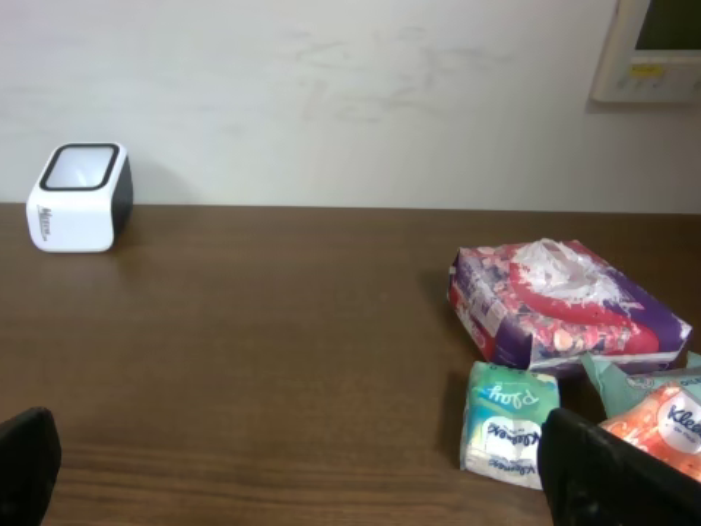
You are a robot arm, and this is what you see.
The off-center distance of the orange packet seen at (671,428) from the gripper centerline is 7.8 in to the right.
Ignoring sideways offset, the orange packet seen at (671,428) is ahead of the fingertips along the gripper's pointing direction by 4.6 in.
